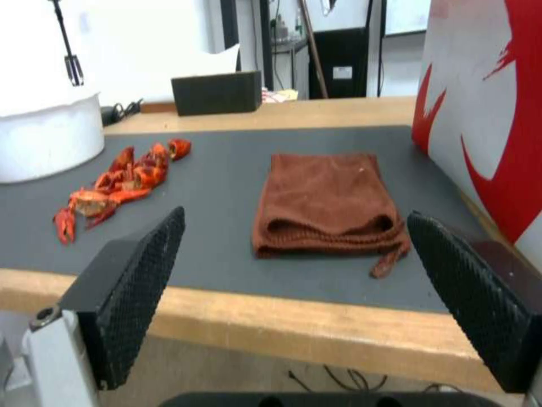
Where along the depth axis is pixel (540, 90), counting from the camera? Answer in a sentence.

From where the picture was taken, pixel (540, 90) is about 196 millimeters away.

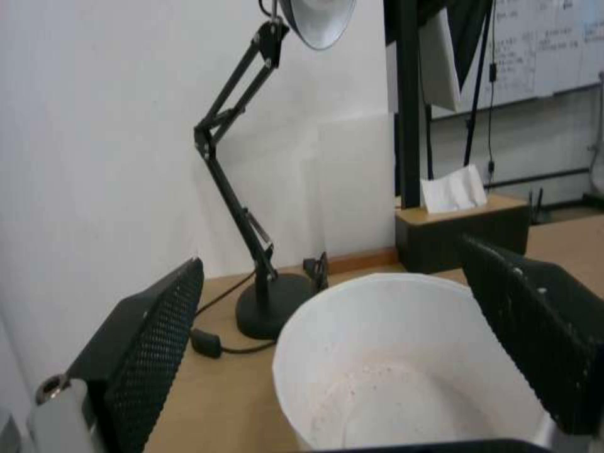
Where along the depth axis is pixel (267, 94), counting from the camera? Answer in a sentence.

From where the picture was taken, pixel (267, 94) is about 625 millimeters away.

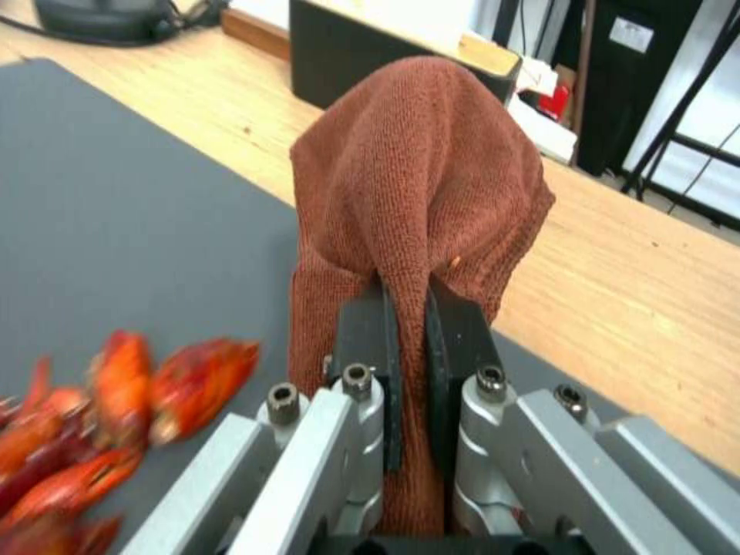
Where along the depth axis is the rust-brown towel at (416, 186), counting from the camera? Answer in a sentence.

From where the picture was taken, the rust-brown towel at (416, 186) is about 123 millimeters away.

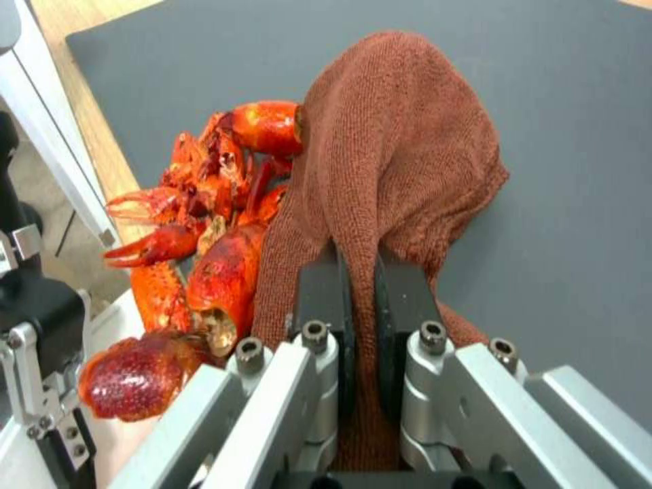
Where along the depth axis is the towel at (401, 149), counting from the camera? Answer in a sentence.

From where the picture was taken, the towel at (401, 149) is about 142 millimeters away.

